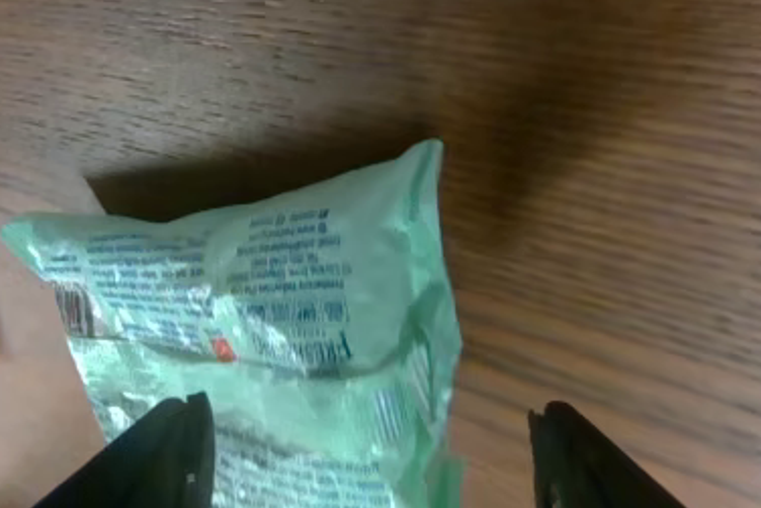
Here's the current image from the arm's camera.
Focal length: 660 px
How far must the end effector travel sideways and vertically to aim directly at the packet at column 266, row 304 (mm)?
Left by 14 mm / up by 13 mm
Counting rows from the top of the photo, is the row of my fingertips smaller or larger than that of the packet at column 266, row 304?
Larger
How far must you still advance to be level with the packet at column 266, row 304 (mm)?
16 mm
